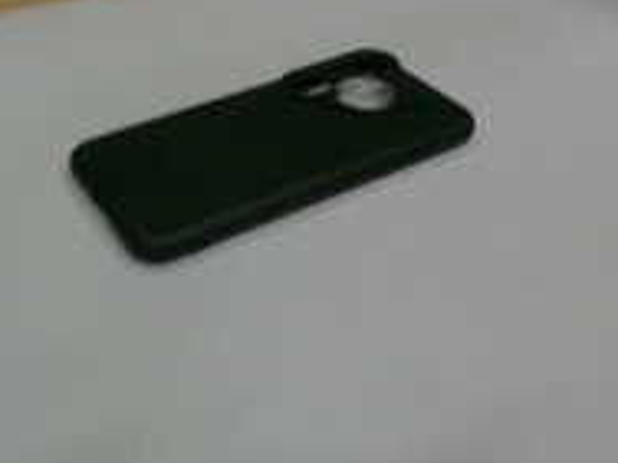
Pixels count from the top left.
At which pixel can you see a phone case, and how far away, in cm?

column 267, row 149, 28.9 centimetres

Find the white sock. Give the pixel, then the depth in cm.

not in frame

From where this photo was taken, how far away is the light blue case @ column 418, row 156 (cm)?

not in frame

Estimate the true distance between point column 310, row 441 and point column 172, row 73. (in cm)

~21.0 centimetres

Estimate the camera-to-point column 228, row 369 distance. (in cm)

~21.7 centimetres

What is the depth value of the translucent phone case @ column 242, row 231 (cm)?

not in this picture

